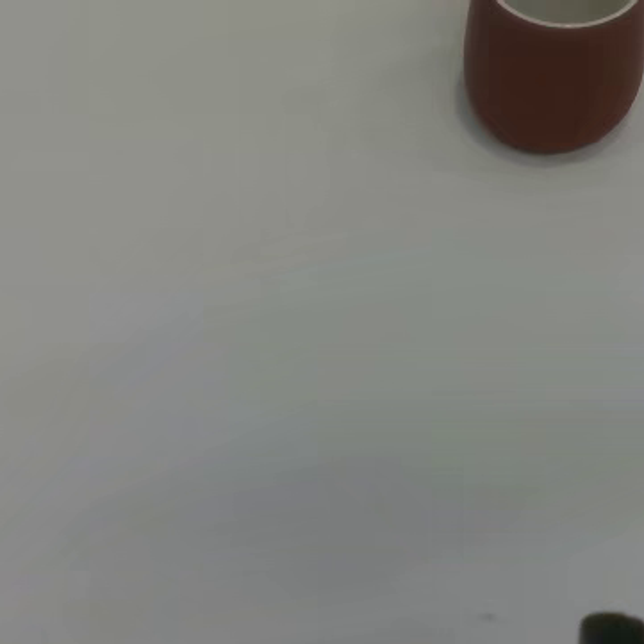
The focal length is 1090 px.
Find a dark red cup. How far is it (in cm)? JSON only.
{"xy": [552, 66], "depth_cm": 51.8}
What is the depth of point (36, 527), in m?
0.498
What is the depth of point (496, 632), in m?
0.479
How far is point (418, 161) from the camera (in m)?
0.579
